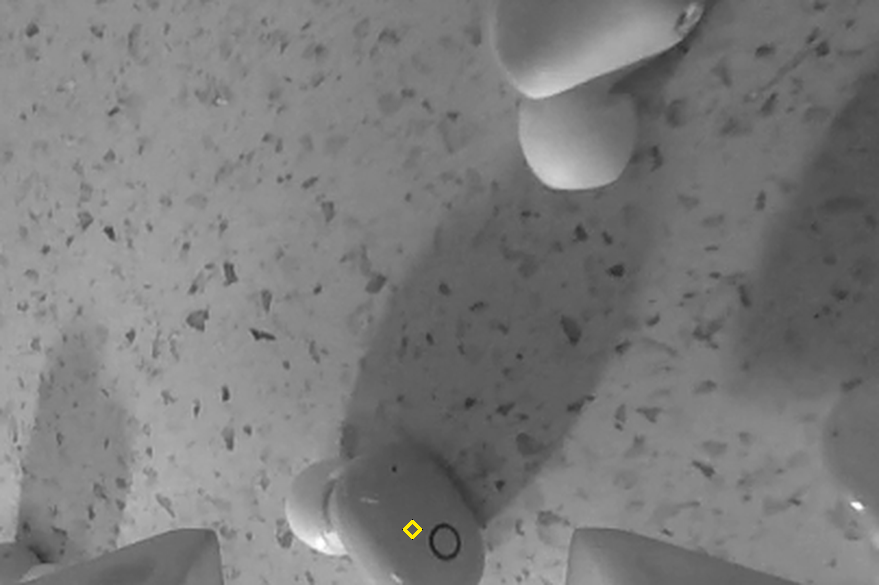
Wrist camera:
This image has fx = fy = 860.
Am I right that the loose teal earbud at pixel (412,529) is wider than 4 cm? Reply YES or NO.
NO
